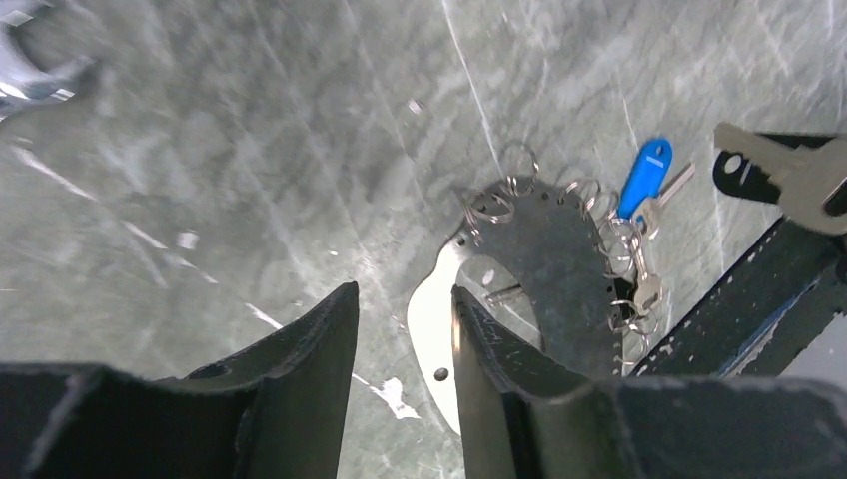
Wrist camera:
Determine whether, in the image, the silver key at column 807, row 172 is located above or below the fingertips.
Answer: Above
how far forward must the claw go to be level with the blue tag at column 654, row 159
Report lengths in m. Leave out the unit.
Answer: 0.104
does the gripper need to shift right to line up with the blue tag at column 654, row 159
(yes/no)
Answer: Yes
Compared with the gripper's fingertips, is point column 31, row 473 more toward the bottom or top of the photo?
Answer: Bottom
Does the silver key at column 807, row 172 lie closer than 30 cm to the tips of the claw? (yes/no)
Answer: Yes
